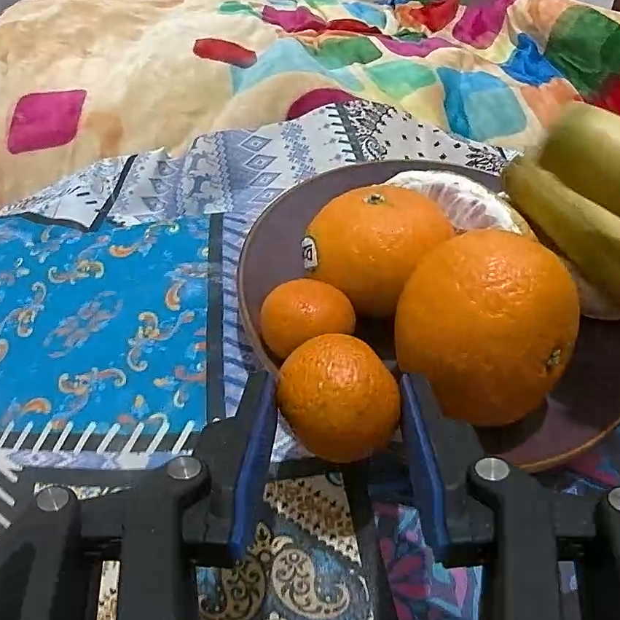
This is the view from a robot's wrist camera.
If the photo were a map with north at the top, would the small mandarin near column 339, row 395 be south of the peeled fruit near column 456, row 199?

Yes

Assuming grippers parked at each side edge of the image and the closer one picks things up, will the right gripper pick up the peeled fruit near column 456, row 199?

Yes

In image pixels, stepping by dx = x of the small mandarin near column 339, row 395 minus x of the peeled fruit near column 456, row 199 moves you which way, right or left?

Left

